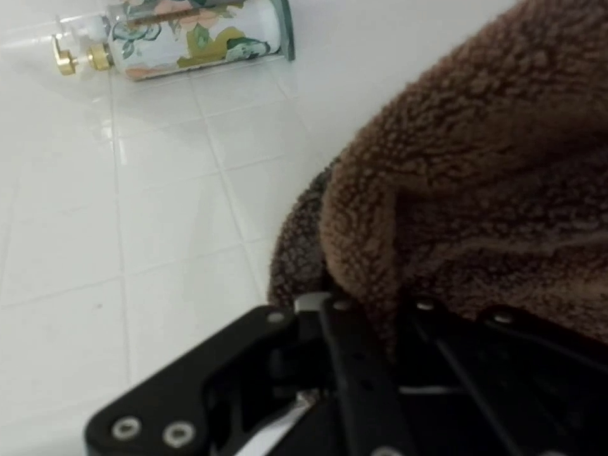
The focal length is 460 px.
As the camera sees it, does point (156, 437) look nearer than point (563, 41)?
Yes

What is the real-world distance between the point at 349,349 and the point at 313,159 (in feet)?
1.421

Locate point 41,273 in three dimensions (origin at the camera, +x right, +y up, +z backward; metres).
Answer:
(-0.240, -0.041, -0.411)

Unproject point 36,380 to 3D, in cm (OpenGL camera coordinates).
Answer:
(-20.3, -11.6, -34.0)

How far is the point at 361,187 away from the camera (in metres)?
0.123

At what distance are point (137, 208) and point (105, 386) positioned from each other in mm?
193

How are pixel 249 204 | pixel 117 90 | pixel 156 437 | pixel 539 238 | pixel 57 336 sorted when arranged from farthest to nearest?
1. pixel 117 90
2. pixel 249 204
3. pixel 57 336
4. pixel 539 238
5. pixel 156 437

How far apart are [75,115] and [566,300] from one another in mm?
610

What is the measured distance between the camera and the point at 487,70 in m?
0.109

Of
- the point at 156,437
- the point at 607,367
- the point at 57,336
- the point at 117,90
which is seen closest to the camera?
the point at 156,437

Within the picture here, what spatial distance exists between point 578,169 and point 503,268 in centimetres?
3.5

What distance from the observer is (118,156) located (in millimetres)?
531

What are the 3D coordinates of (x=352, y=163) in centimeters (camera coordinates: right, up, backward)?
(1.2, 1.7, -12.2)

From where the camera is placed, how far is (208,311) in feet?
1.254

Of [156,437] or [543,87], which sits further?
[543,87]

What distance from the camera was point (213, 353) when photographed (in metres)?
0.104

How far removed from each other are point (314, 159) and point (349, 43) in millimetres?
283

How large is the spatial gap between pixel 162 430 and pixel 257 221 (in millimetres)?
374

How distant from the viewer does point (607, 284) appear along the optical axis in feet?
0.485

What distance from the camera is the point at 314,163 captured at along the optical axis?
51.4cm

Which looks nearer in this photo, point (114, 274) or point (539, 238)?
point (539, 238)

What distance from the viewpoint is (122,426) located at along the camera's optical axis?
3.22 inches

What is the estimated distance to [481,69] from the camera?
0.358ft
